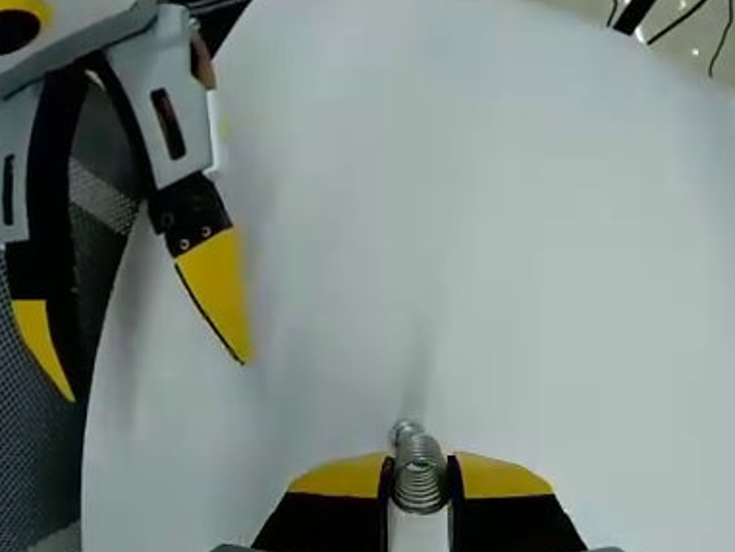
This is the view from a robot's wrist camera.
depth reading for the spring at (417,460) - 115 mm.
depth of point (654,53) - 286 mm.
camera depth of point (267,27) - 278 mm.
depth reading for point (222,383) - 199 mm.
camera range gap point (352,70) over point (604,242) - 37 mm.
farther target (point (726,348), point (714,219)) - Point (714,219).
